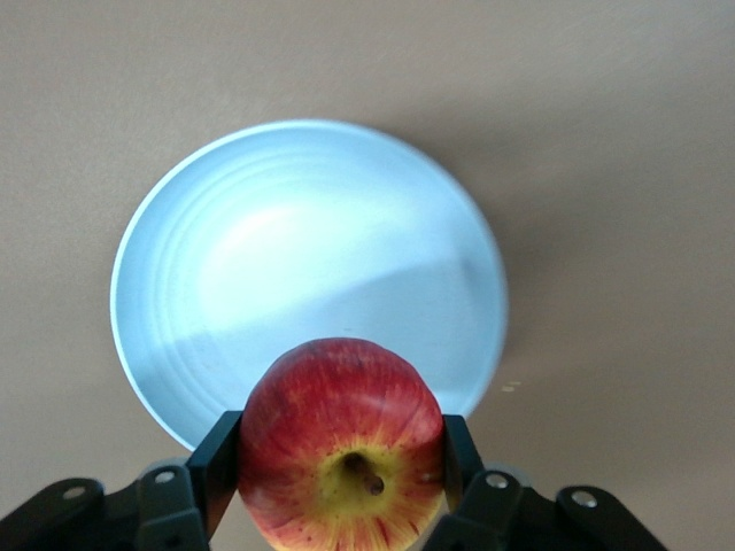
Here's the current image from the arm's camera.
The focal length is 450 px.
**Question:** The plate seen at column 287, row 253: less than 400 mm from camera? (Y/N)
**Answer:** Y.

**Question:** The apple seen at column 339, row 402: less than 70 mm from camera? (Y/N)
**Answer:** N.

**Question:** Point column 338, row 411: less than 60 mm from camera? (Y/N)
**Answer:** N.

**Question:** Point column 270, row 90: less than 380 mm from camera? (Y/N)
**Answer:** Y.

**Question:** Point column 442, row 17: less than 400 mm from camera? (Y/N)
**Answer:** Y.

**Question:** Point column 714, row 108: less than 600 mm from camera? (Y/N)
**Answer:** Y.

